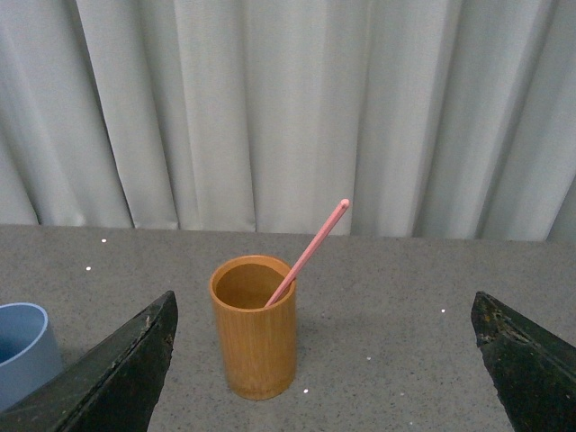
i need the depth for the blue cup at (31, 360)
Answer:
30.8 centimetres
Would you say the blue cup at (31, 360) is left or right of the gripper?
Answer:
Left
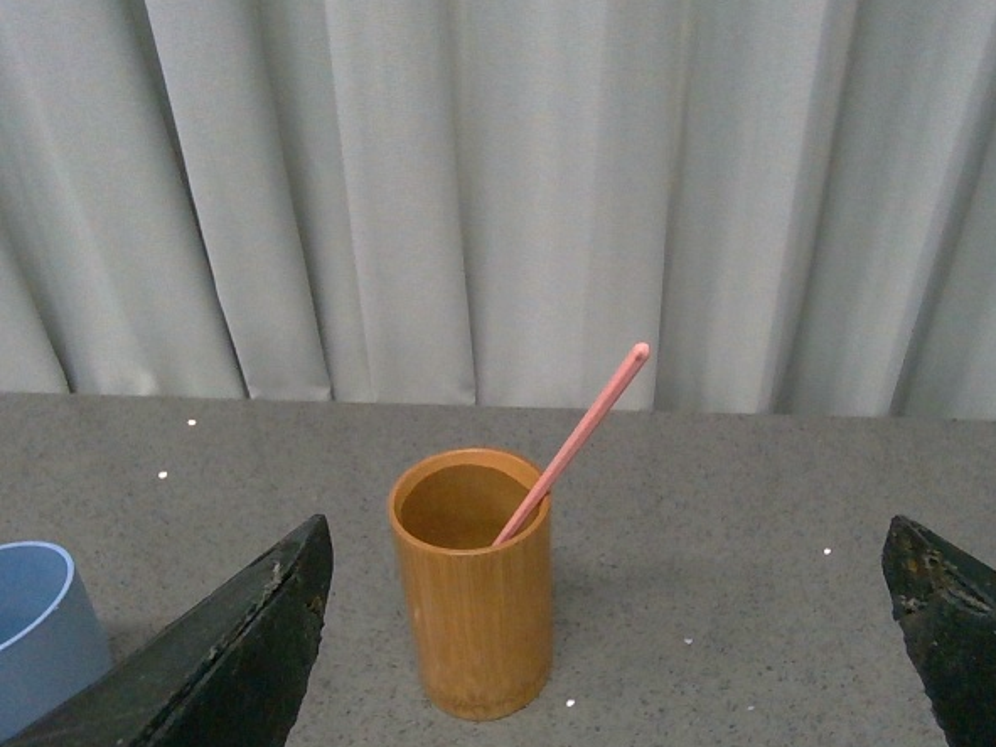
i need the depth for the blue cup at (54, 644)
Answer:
31.3 centimetres
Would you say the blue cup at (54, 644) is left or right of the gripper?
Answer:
Left
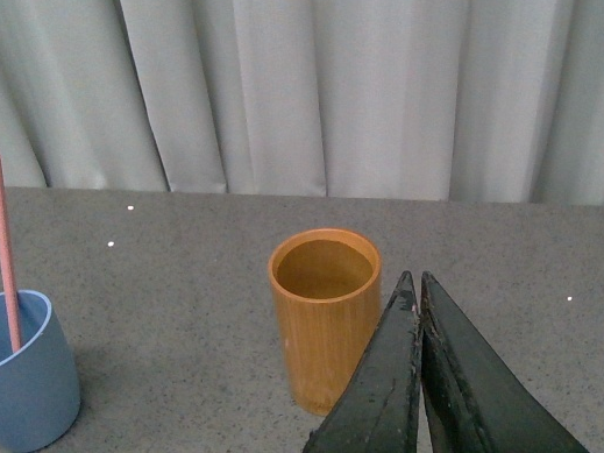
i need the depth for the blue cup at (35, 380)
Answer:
31.6 centimetres
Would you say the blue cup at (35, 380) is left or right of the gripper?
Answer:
Left
